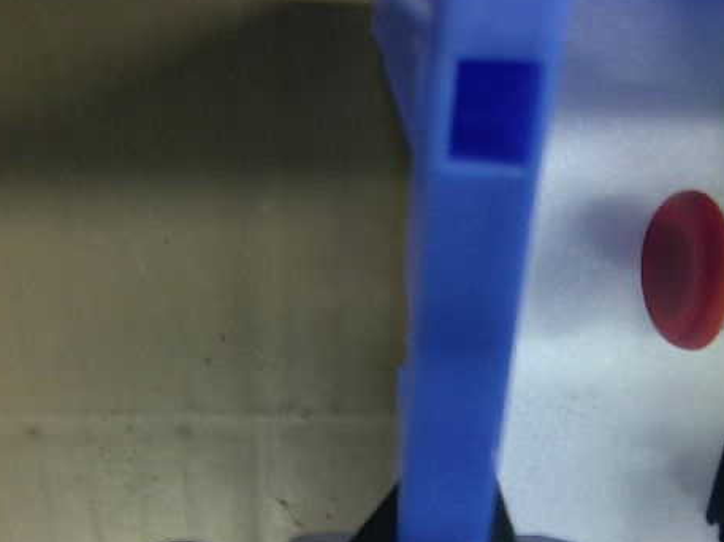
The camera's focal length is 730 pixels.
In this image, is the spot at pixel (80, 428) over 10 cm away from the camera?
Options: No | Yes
Yes
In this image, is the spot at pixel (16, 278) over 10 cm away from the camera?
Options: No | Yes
Yes
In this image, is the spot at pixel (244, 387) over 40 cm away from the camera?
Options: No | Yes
No
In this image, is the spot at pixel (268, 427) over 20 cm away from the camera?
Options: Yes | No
Yes
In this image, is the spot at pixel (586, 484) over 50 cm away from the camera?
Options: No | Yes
No
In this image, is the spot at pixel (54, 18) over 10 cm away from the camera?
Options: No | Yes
Yes
